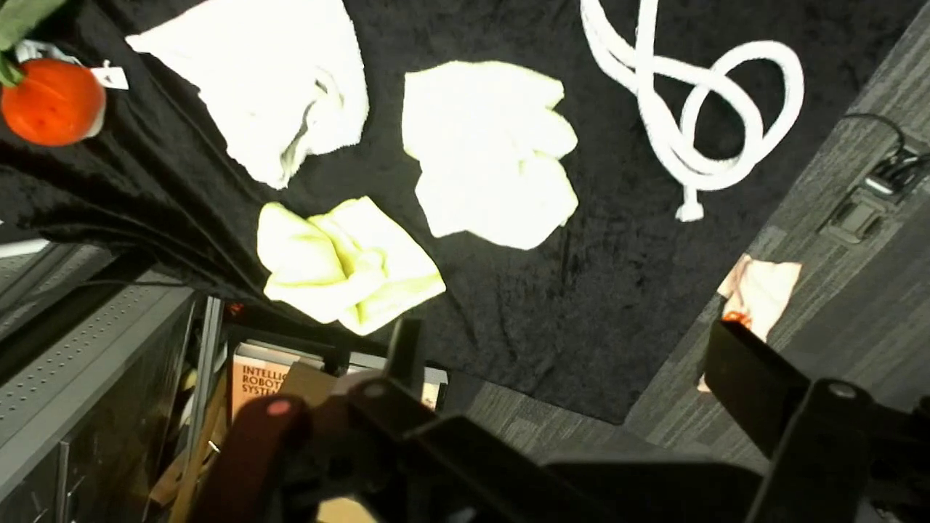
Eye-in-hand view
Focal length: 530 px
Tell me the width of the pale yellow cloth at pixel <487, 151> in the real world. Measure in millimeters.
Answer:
Best guess: 152 mm.
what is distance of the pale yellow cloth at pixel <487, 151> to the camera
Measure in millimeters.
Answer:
Roughly 474 mm.
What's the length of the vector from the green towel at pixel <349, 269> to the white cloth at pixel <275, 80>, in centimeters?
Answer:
Looks like 19.3 cm.
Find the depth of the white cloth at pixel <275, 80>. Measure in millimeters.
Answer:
Maybe 479 mm.
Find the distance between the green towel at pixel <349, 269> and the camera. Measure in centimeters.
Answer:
The camera is 55.8 cm from the green towel at pixel <349, 269>.
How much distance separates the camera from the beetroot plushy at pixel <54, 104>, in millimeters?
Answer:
Somewhere near 472 mm.
